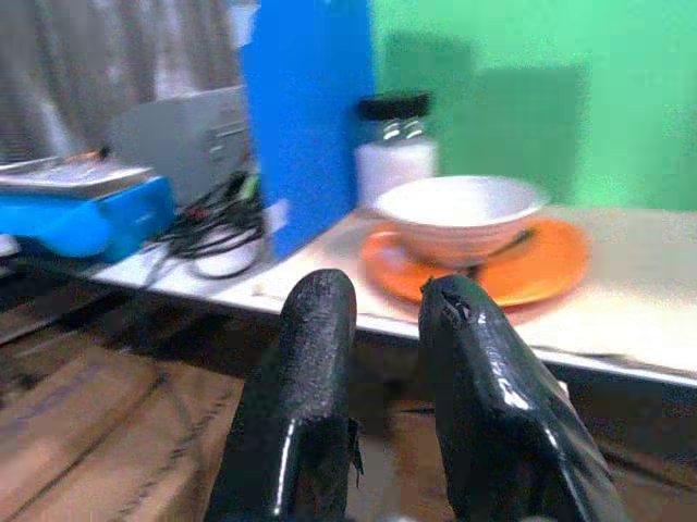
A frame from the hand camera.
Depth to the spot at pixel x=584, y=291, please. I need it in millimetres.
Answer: About 398 mm
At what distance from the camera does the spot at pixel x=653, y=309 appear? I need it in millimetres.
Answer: About 365 mm
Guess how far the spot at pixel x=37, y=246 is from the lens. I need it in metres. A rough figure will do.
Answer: About 0.52 m
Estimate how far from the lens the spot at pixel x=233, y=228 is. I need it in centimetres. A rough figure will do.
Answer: About 61 cm
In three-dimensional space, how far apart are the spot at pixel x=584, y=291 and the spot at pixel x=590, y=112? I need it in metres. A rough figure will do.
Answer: About 0.26 m
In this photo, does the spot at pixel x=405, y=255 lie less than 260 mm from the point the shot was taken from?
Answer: Nope
